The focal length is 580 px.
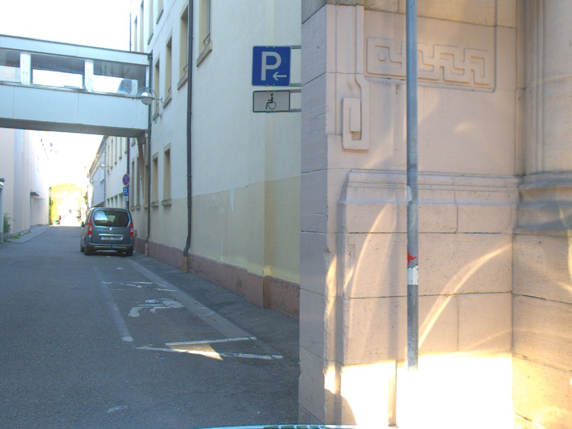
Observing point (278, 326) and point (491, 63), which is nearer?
point (491, 63)

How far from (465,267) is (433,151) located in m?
0.69

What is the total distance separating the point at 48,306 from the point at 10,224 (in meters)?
26.4

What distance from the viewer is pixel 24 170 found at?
4437 centimetres

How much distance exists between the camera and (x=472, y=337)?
3.46 m

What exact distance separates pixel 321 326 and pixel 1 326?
4.63 m

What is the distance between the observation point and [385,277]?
324cm

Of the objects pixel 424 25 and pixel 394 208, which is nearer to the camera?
pixel 394 208

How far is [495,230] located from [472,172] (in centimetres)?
36

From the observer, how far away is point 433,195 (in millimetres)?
3385

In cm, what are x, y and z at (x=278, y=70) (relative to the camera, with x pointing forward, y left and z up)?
(615, 8, 146)

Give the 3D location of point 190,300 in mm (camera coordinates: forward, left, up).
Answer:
(9081, 1504, -1287)

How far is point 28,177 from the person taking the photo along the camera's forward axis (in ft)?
159

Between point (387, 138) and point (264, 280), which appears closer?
point (387, 138)

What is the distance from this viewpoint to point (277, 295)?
8013 millimetres

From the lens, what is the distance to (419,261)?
120 inches

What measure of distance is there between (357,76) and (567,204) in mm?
1387

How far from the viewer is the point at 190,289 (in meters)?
10.7

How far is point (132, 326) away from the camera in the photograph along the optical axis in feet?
21.7

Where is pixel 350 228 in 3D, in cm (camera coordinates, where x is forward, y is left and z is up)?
(322, -36, -7)

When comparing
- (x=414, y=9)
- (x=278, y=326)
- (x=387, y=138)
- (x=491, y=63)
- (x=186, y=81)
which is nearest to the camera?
(x=414, y=9)

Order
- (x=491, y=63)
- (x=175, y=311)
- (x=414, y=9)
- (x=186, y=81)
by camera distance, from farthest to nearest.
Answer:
(x=186, y=81), (x=175, y=311), (x=491, y=63), (x=414, y=9)

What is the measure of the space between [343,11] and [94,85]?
1900 cm
